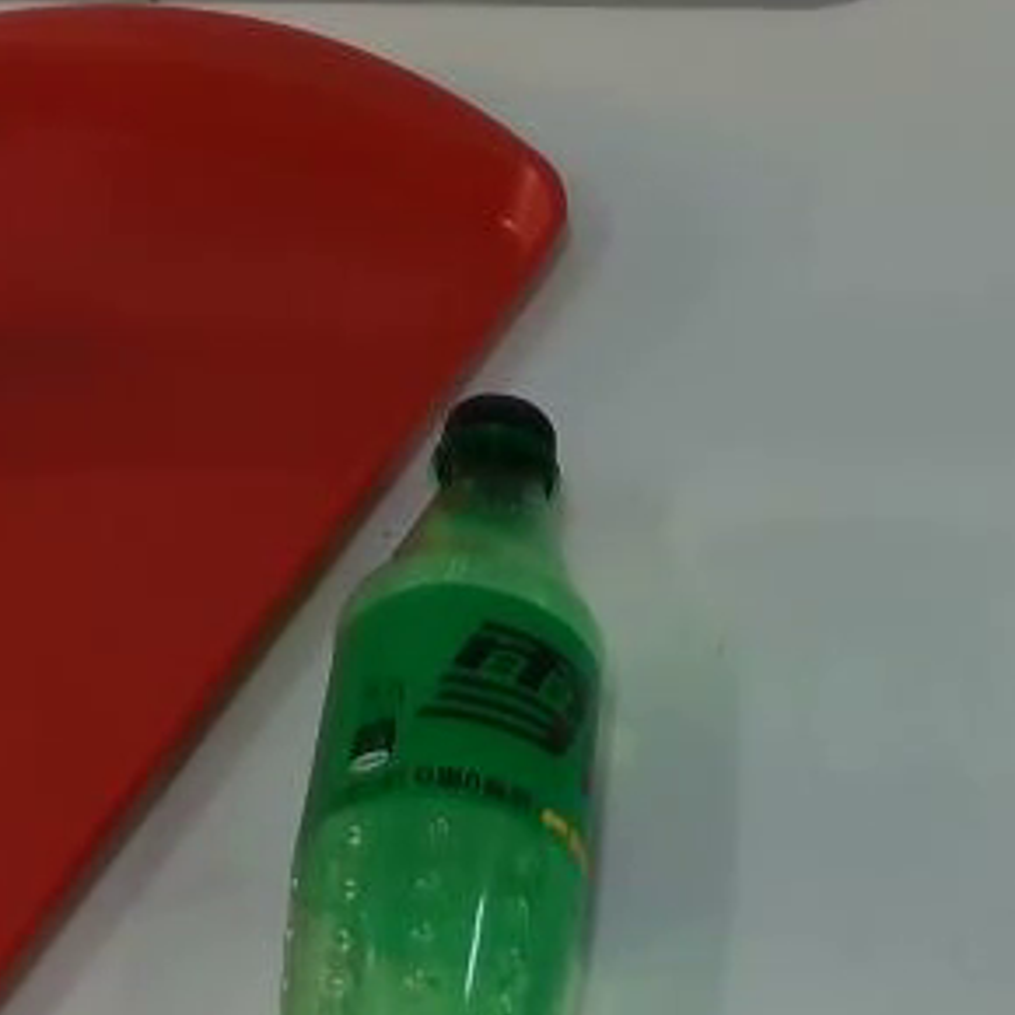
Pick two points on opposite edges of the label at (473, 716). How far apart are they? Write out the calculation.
Physical size ≈ 5.7 cm
Edge pixels: (330, 691), (592, 738)
Size in the image = √((592 − 330)² + (738 − 691)²) = 266 px
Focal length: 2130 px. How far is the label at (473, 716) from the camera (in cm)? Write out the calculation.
Depth = focal length × physical size / size in the image = 2130 × 5.7 / 266 = 45.6 cm
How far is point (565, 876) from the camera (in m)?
0.443
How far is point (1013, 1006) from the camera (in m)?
0.462
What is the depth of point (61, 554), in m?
0.562
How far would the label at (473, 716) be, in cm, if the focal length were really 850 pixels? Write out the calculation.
Depth = focal length × physical size / size in the image = 850 × 5.7 / 266 = 18.2 cm
